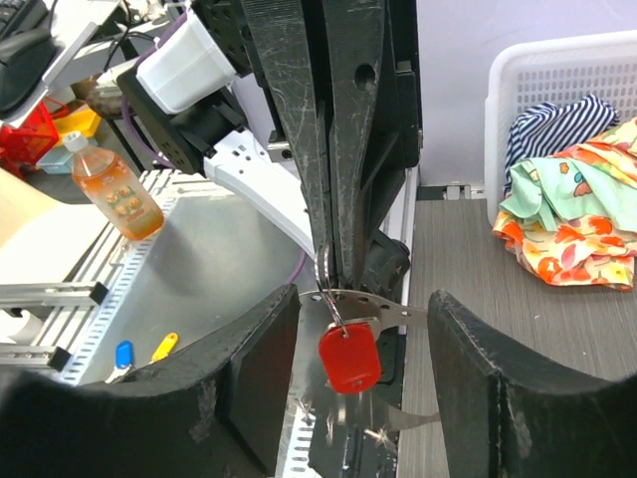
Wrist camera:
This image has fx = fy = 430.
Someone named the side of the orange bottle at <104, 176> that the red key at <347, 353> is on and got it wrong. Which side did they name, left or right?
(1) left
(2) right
1
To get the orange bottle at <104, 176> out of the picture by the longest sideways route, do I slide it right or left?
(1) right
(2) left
1
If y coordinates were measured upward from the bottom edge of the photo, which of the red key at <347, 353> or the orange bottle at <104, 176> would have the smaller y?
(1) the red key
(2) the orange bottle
1
